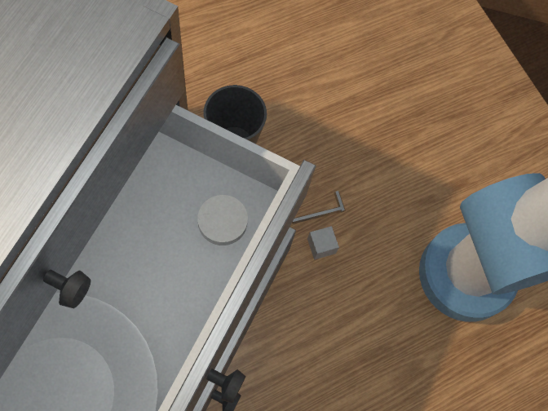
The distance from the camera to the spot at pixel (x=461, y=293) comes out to 82cm.
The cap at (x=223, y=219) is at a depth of 65cm.
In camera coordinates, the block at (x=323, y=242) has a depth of 83cm.
